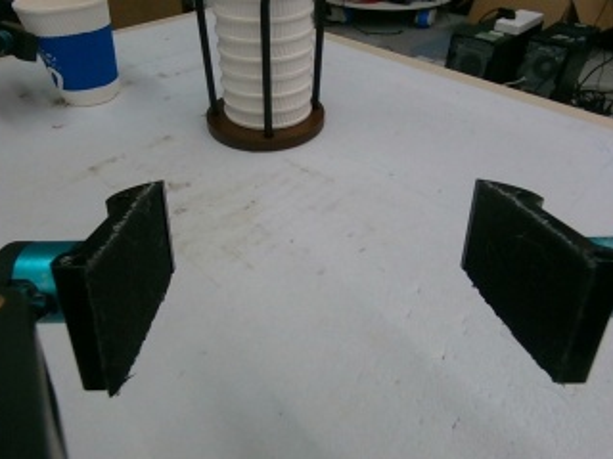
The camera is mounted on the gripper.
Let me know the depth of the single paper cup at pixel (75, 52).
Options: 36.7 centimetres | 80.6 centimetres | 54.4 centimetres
36.7 centimetres
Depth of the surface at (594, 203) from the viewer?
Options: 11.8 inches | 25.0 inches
11.8 inches
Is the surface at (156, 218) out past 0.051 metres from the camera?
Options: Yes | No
Yes
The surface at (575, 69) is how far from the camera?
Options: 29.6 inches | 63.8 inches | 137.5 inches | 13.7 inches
63.8 inches
